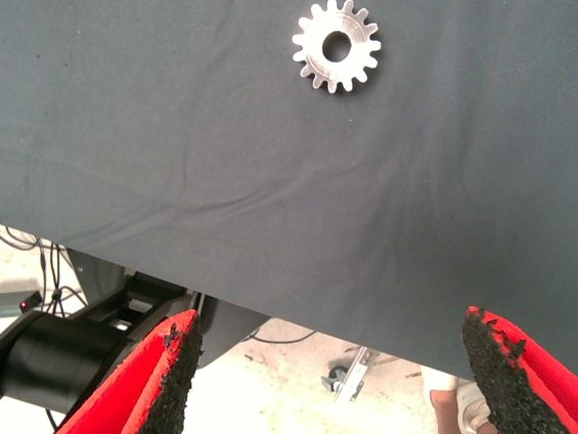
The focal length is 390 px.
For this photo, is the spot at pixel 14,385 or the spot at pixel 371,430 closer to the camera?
the spot at pixel 14,385
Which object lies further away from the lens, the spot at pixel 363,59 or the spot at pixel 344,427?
the spot at pixel 344,427
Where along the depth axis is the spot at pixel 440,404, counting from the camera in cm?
139.0 cm
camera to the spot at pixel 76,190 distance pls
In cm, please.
30.1 cm
